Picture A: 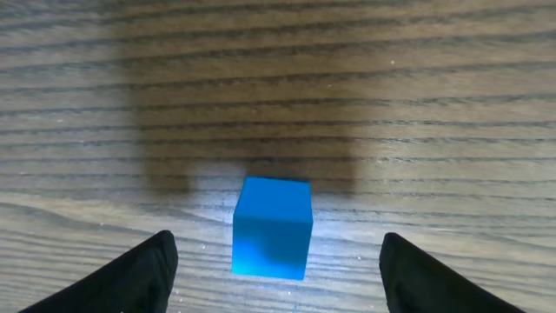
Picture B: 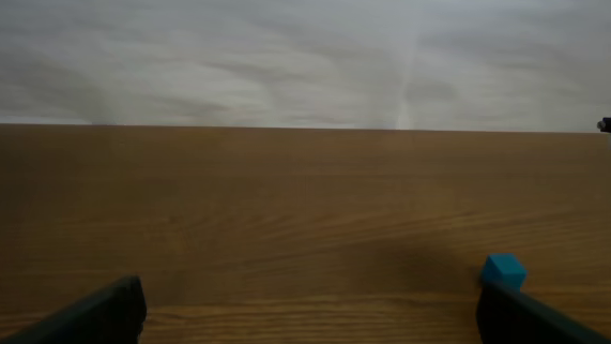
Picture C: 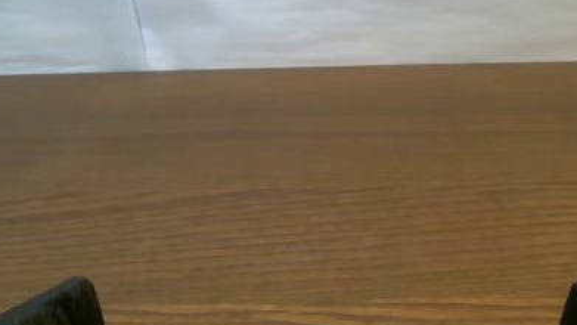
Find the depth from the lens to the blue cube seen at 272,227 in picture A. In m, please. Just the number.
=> 0.093
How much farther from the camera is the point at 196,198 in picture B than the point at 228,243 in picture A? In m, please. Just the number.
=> 0.296
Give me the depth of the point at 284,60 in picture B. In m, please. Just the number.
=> 0.576
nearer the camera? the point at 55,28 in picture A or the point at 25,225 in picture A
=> point at 55,28 in picture A
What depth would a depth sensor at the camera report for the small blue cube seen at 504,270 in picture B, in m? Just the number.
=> 0.319
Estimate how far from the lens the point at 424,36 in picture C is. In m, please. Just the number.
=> 0.597
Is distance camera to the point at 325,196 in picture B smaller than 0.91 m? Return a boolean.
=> true
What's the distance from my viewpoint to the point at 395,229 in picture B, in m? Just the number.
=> 0.398
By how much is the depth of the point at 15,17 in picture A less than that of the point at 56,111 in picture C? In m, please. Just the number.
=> 0.464
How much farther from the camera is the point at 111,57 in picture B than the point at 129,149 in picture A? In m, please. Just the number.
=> 0.424
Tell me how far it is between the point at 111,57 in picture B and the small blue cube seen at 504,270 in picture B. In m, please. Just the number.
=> 0.597
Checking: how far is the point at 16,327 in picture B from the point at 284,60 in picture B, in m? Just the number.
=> 0.473
